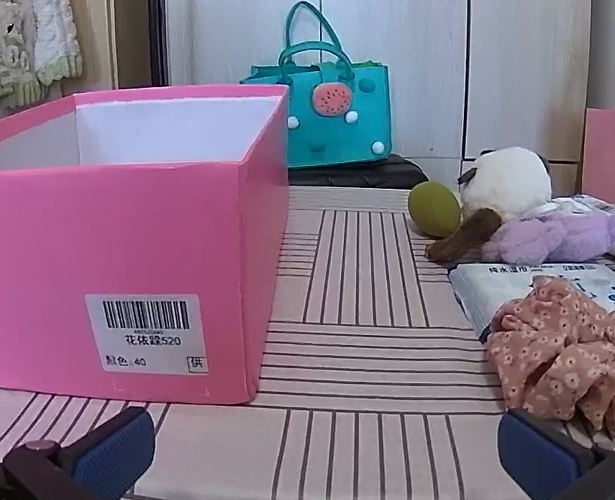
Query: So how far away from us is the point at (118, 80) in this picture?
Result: About 1289mm
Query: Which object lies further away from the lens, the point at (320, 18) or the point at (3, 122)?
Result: The point at (320, 18)
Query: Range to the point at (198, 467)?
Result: About 198mm
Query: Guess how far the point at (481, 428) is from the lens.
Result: About 218mm
